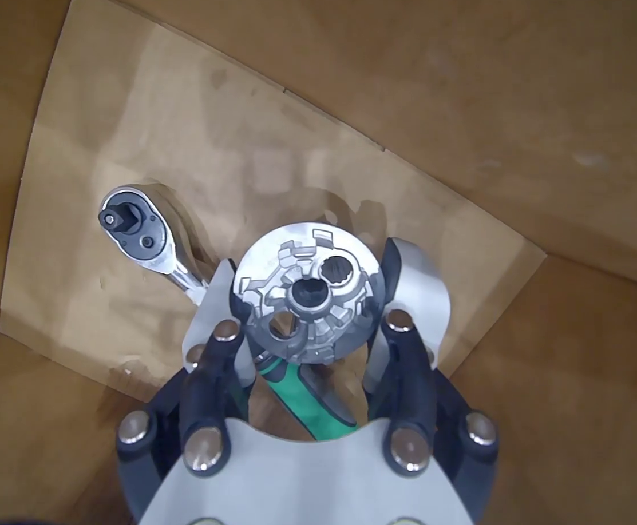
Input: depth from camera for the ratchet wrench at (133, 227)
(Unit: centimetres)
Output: Approximately 13.0 cm.
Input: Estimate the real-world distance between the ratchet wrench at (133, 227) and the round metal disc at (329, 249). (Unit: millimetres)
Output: About 100 mm apart.
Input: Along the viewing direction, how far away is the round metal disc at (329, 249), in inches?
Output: It's 3.9 in away.
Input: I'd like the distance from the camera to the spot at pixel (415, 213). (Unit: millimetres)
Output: I'd estimate 150 mm.
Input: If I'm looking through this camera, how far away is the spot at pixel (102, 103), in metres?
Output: It's 0.130 m away.
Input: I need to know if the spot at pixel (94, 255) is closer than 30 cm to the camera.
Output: Yes
